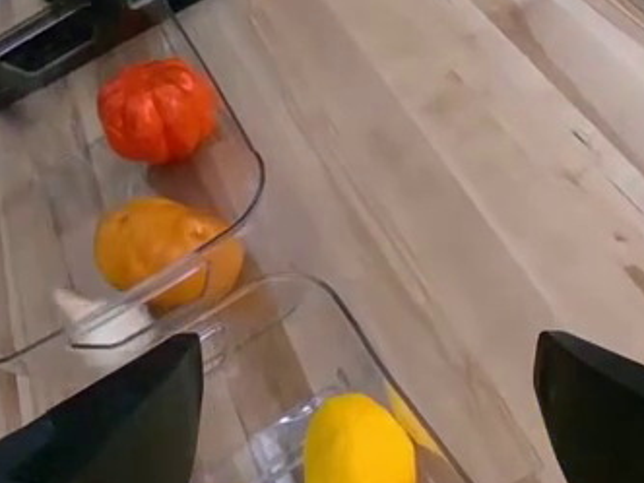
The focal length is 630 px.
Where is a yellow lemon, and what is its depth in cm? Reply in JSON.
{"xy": [357, 445], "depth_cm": 28.1}
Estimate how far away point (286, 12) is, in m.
0.522
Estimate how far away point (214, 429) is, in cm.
35.5
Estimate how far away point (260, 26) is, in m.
0.522
